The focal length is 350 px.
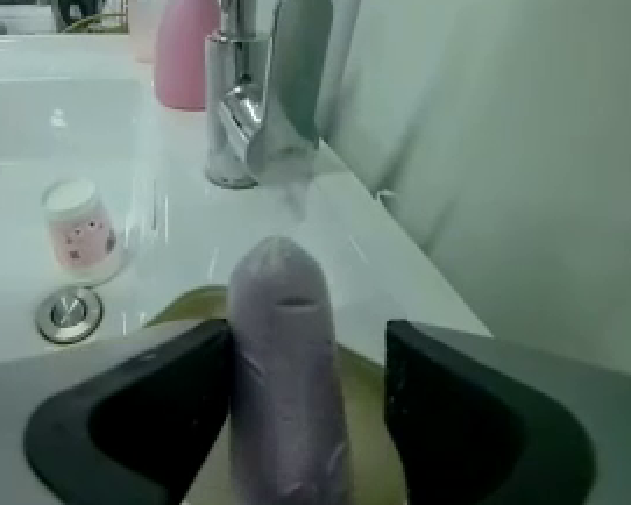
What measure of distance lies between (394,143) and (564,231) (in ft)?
0.74

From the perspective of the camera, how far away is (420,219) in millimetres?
375

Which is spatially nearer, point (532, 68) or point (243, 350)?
point (243, 350)

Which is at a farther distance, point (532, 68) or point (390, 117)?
point (390, 117)

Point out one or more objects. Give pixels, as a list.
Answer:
- pale yellow soap dish (369, 503)

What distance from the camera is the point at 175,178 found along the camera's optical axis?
0.889 ft

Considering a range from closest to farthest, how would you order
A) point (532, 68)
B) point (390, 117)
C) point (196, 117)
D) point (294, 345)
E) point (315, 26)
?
point (294, 345)
point (315, 26)
point (532, 68)
point (196, 117)
point (390, 117)

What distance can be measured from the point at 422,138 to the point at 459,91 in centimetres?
7.1

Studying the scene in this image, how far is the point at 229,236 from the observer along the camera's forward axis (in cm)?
23.0

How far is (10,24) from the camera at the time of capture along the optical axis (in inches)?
107.90

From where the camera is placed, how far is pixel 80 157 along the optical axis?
464 mm

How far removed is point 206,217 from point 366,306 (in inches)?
5.19

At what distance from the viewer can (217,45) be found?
192 mm

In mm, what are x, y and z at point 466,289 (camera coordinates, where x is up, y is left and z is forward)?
(-39, -142, 327)

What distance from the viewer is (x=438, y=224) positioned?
34.8 centimetres

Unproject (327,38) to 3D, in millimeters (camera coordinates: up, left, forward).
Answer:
(105, -6, 152)

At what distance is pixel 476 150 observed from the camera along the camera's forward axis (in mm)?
285

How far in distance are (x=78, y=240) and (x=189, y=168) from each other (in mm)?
131
